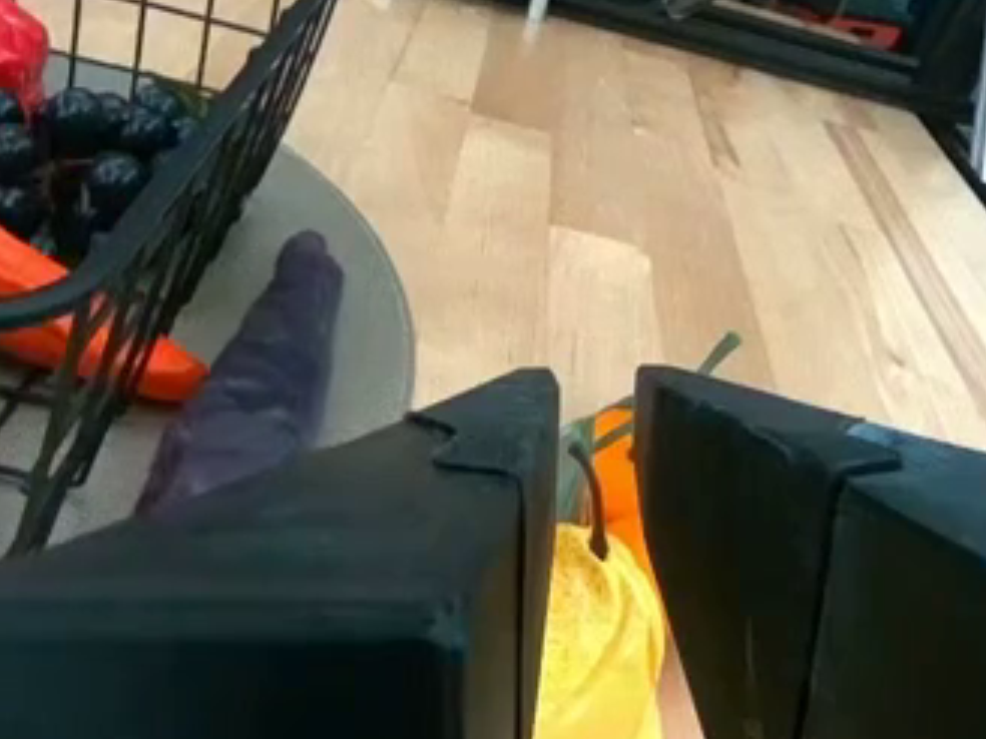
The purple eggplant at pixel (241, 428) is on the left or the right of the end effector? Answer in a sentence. Relative to the end effector, the purple eggplant at pixel (241, 428) falls on the left.
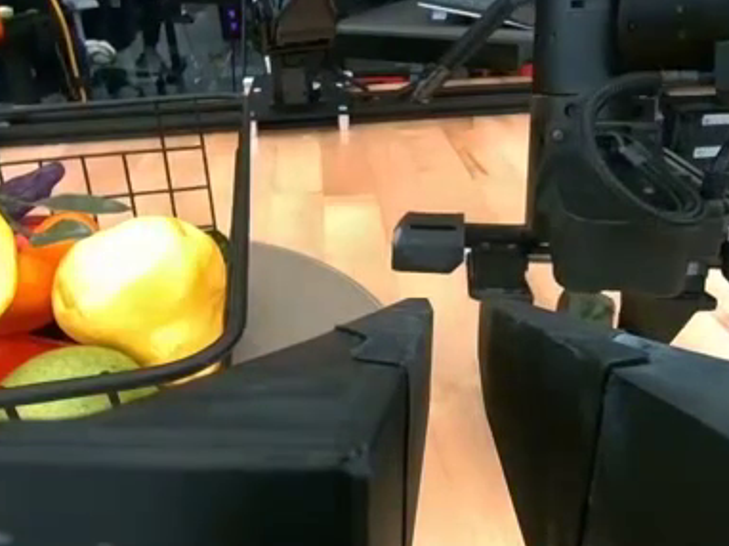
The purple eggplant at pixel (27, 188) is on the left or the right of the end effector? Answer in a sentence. Relative to the end effector, the purple eggplant at pixel (27, 188) falls on the left.
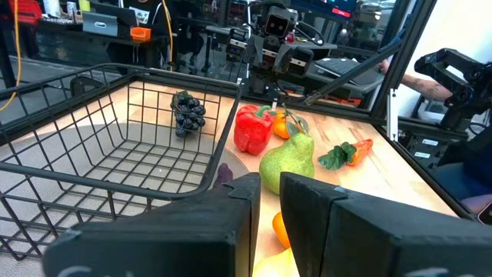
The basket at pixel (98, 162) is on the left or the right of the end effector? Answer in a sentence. Relative to the end effector, the basket at pixel (98, 162) falls on the left.
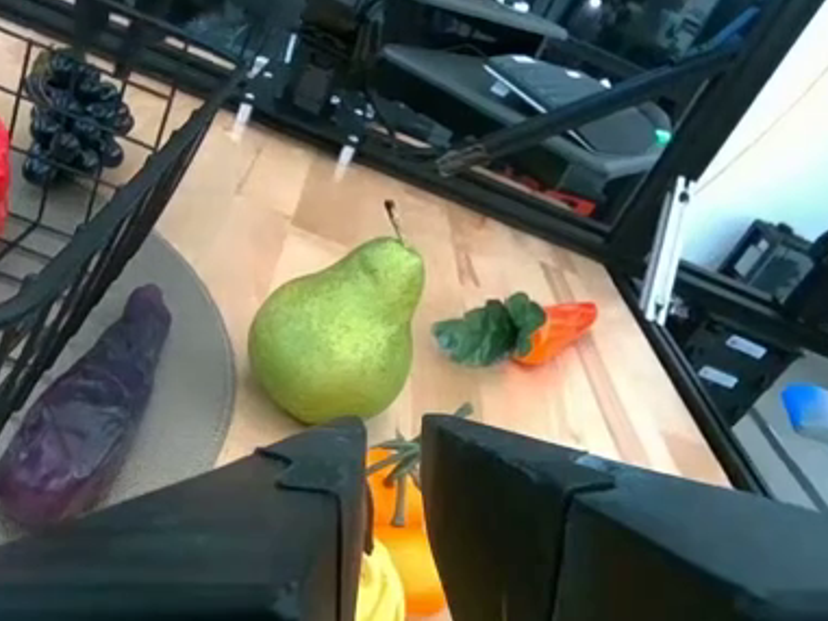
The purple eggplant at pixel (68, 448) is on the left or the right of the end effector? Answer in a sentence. Relative to the end effector, the purple eggplant at pixel (68, 448) falls on the left.
